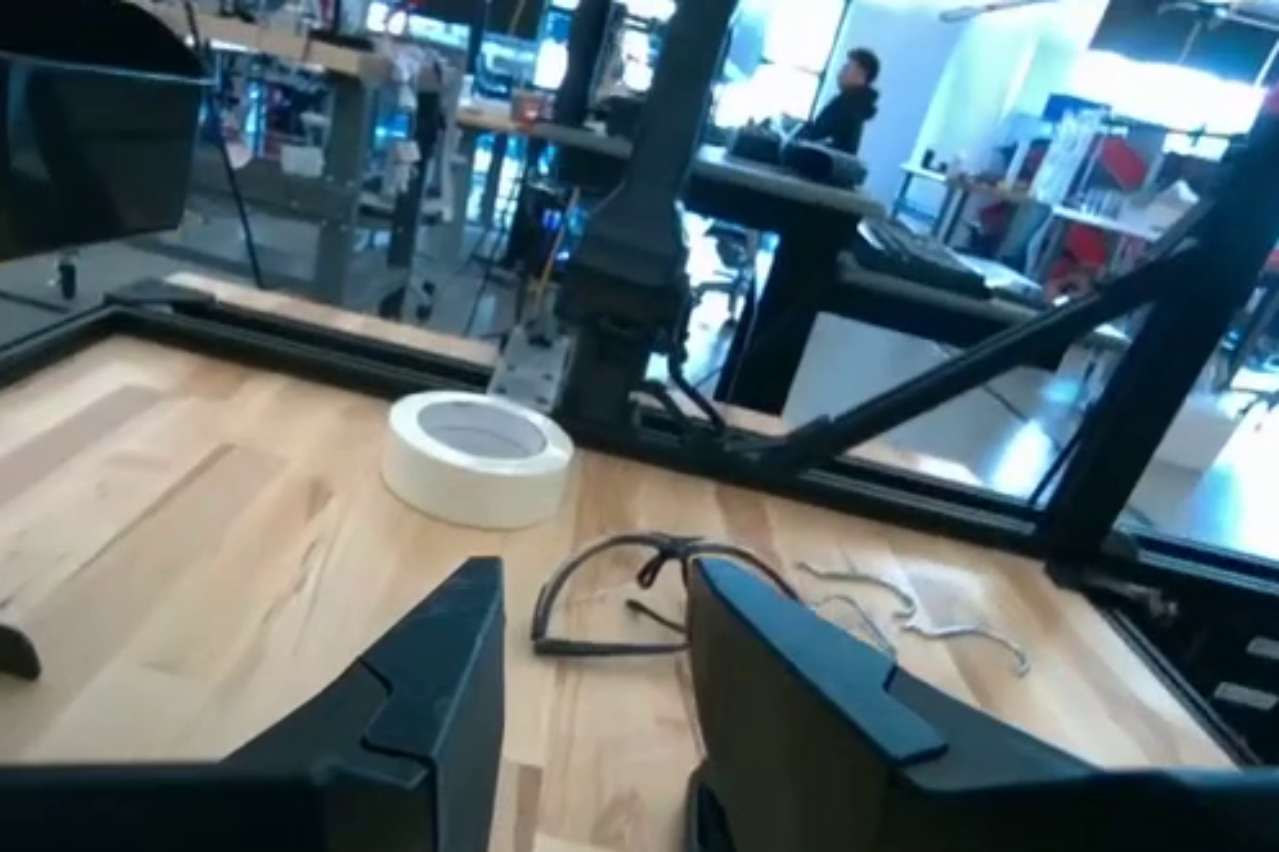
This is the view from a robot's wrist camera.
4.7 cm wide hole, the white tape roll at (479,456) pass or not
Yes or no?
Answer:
no
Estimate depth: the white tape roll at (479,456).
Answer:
515 mm
